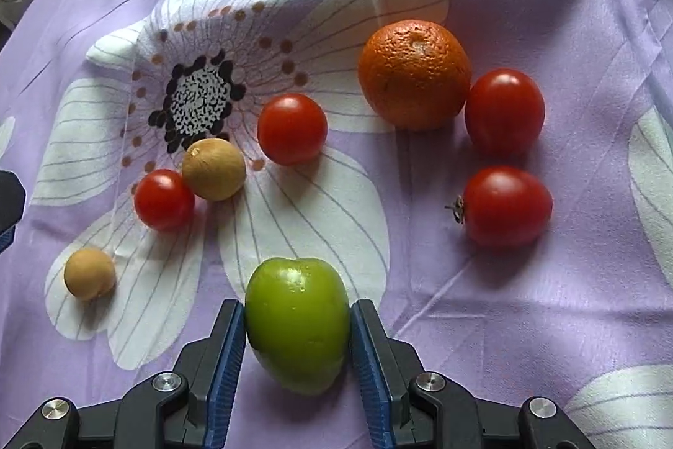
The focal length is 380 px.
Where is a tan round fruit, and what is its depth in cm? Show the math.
Location: (214, 169)
Edge pixels: (191, 145), (238, 192)
Span in pixels = √((238 - 191)² + (192 - 145)²) = 66 px
Physical span ≈ 2.8 cm
Distance from the camera = focal length × physical span / span in pixels = 380 × 2.8 / 66 = 16.1 cm
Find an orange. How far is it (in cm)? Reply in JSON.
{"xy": [414, 74], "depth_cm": 11.6}
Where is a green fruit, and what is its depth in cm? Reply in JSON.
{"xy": [298, 324], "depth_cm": 10.8}
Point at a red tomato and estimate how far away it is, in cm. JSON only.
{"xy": [505, 112], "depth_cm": 11.0}
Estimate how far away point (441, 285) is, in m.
0.12
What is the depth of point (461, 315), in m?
0.11
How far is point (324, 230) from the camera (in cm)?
14.5
